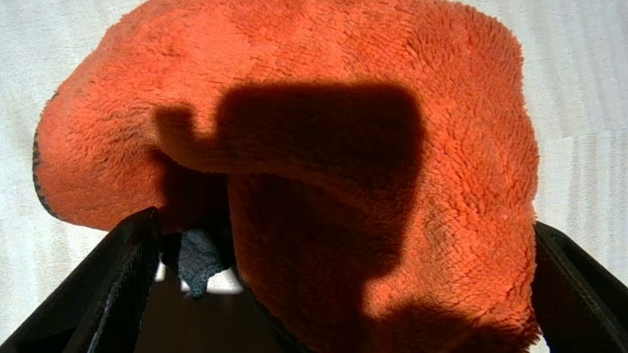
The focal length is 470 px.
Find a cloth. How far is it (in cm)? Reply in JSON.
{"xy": [339, 88], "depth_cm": 10.1}
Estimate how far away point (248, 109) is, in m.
0.102
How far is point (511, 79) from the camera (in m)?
0.107
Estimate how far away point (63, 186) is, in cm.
12.3
